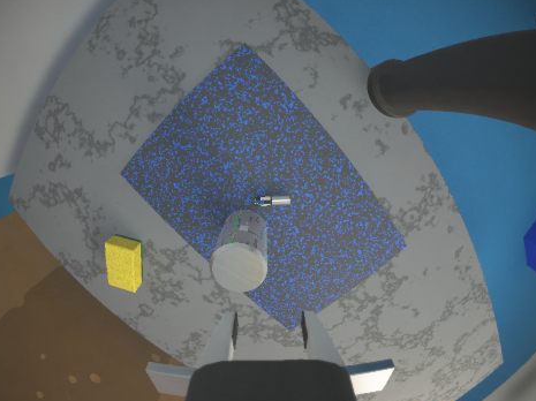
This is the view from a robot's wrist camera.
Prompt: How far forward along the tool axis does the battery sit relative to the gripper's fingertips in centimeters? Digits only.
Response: 23.6

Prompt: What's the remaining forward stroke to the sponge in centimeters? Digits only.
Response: 20.9

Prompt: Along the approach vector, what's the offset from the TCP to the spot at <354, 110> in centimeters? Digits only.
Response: 25.7

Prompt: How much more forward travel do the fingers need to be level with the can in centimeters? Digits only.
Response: 12.7

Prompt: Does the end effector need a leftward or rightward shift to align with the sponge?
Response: left

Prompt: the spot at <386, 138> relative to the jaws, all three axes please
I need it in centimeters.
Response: right: 18.1, up: 9.1, forward: 25.6

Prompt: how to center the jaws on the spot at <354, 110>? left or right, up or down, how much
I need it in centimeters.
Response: right: 12.6, up: 13.0

